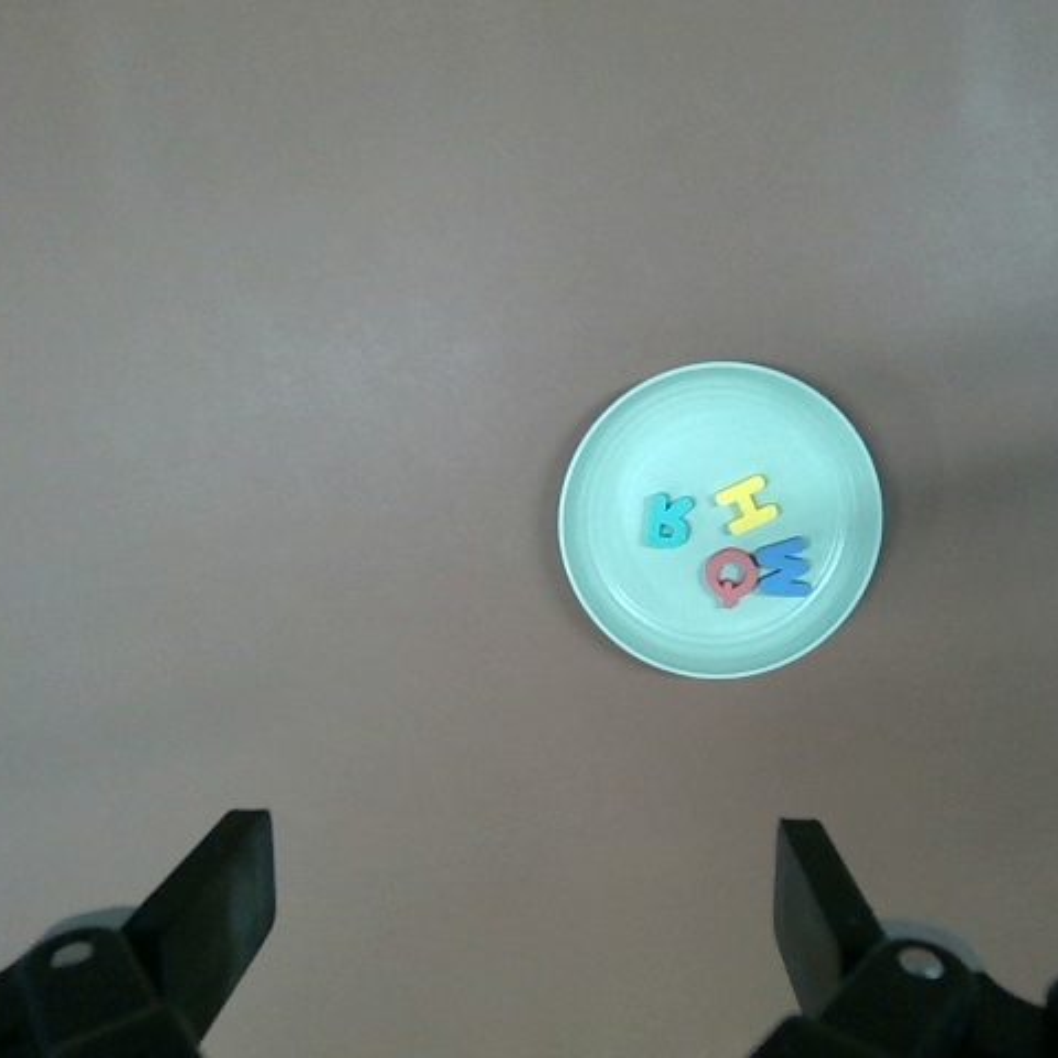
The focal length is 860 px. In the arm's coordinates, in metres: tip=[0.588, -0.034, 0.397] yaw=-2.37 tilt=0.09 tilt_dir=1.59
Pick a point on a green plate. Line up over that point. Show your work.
Green plate: pixel (618, 463)
Going straight down, the gripper lands at: (604, 538)
Gap right in the picture: about 0.009 m
Gap up in the picture: about 0.048 m
Picture right, in the arm's axes = (cos(yaw), sin(yaw)) = (cos(-2.37), sin(-2.37)) = (-0.717, -0.697)
Picture up, in the arm's axes = (-sin(yaw), cos(yaw)) = (0.697, -0.717)
Move = gap right * picture right + gap up * picture up = 0.009 * (-0.717, -0.697) + 0.048 * (0.697, -0.717) = (0.027, -0.041) m
Target = tip + move = (0.588, -0.034) + (0.027, -0.041) = (0.615, -0.075) m
Distance to move = sqrt(0.027^2 + (-0.041)^2) = 0.049 m
Lined up before the move (within 0.02 m)? 0.049 >= 0.02, so no
